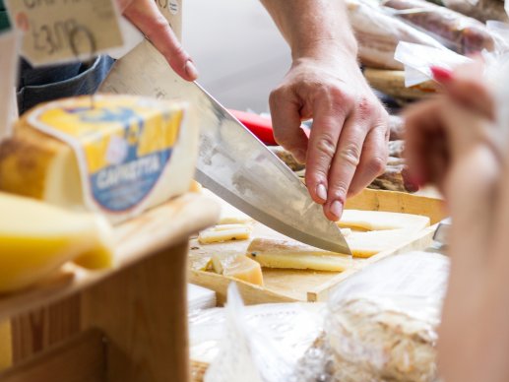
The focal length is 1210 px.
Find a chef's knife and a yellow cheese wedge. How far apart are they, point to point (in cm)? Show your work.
Chef's knife: pixel (231, 154), depth ≈ 130.2 cm
Yellow cheese wedge: pixel (295, 256), depth ≈ 130.2 cm
Difference in the image plane ≈ 13.0 cm
Depth difference = 130.2 - 130.2 = 0.0 cm
Total distance = √(difference in the image plane² + depth difference²) = √(13.0² + 0.0²) = 13.0 cm
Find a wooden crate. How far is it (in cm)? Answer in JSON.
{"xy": [327, 280], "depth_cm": 127.5}
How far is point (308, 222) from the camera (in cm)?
134.7
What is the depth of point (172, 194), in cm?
85.0
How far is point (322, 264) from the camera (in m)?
1.298
